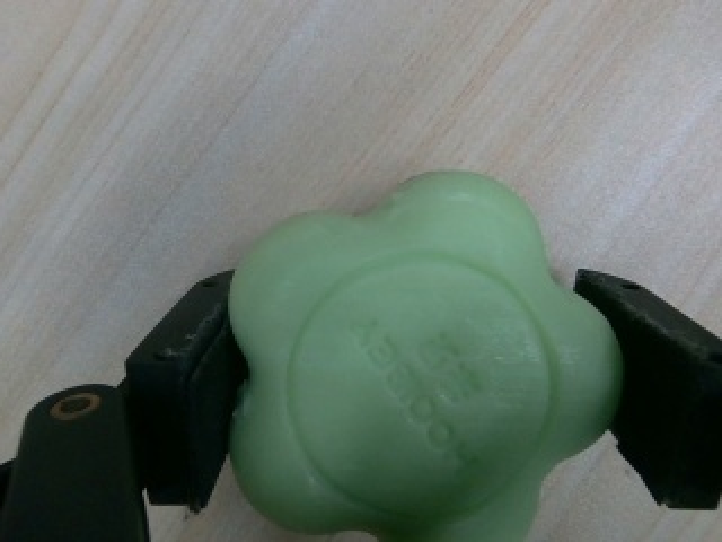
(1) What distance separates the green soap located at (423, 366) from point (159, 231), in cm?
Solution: Roughly 7.0 cm.
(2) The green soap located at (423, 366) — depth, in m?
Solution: Roughly 0.063 m.
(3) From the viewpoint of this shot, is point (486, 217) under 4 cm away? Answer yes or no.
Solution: No.
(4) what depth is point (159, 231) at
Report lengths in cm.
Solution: Roughly 10.6 cm.
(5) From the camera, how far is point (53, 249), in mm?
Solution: Roughly 107 mm.
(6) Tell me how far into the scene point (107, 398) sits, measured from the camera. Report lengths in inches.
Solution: Roughly 2.6 in.
